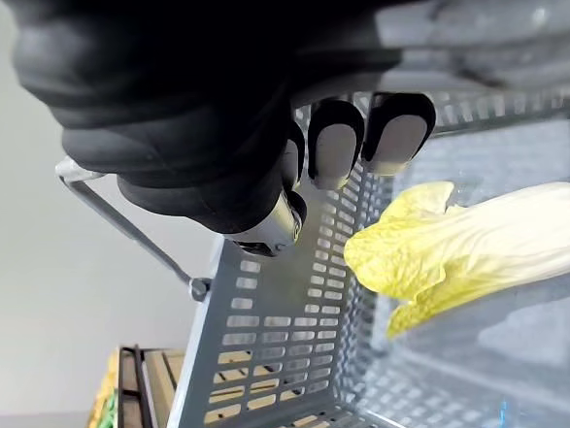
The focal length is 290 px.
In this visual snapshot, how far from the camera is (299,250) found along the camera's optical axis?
0.273 metres

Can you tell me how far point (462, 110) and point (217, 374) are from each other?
0.312 meters

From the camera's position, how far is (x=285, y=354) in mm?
264

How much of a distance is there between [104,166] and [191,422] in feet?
0.686

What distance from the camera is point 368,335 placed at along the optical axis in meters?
0.298

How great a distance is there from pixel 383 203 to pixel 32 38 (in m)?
0.322

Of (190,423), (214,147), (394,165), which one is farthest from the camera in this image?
(190,423)

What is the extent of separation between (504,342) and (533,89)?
0.232 meters

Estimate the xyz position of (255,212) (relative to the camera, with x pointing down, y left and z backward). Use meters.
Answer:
(-0.001, 0.009, -0.085)

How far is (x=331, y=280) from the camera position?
0.304 meters

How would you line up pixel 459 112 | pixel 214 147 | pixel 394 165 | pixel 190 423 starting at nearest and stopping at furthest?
pixel 214 147 < pixel 394 165 < pixel 190 423 < pixel 459 112

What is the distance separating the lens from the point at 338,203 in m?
0.312

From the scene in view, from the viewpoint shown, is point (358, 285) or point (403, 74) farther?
point (358, 285)

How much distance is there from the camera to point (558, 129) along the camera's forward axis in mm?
239

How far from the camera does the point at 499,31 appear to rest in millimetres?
58

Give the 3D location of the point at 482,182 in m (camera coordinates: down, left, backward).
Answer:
(-0.028, -0.175, -0.260)

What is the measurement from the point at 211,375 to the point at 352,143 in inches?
7.73

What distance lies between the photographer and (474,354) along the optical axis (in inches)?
9.41

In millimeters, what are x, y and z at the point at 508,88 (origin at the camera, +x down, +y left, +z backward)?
(-31, -56, -73)

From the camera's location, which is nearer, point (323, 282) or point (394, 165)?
point (394, 165)

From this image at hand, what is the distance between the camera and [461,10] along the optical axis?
0.055m

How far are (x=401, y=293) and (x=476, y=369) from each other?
82 mm
